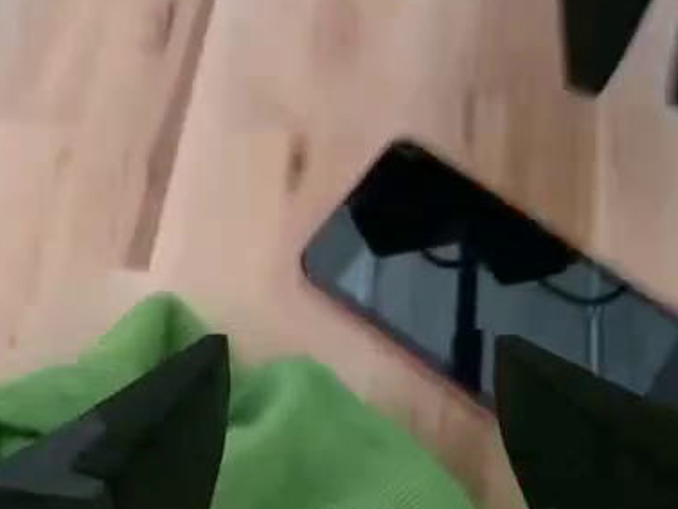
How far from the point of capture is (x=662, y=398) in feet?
0.692

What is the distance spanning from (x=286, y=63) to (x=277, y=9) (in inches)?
1.17

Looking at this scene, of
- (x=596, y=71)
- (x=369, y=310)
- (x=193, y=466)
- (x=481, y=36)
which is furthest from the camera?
(x=481, y=36)

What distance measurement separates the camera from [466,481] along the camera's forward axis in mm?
200

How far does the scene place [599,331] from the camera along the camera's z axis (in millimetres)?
218

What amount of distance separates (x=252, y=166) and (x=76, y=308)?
0.087m

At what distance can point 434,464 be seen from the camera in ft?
0.593

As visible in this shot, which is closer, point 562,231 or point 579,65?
point 579,65

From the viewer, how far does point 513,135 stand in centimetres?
24.6

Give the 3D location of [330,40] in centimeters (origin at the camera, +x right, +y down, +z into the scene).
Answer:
(-0.4, -9.4, 25.8)

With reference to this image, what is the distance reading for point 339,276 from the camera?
8.70 inches

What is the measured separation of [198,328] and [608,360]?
0.149m

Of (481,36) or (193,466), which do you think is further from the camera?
(481,36)

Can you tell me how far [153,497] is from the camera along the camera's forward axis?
66 mm

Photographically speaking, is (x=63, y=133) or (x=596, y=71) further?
(x=63, y=133)

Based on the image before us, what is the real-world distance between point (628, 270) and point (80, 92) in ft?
0.771

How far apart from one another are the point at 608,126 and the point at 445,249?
0.091 metres

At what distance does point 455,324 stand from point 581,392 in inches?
5.36

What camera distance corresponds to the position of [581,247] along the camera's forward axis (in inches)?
9.06

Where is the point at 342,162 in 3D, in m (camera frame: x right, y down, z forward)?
(0.001, -0.037, 0.238)

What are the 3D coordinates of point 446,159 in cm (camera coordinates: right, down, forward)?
(4.4, -3.9, 24.1)

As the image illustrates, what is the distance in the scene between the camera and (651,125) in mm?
250

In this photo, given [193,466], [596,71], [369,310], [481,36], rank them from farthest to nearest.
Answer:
1. [481,36]
2. [369,310]
3. [596,71]
4. [193,466]
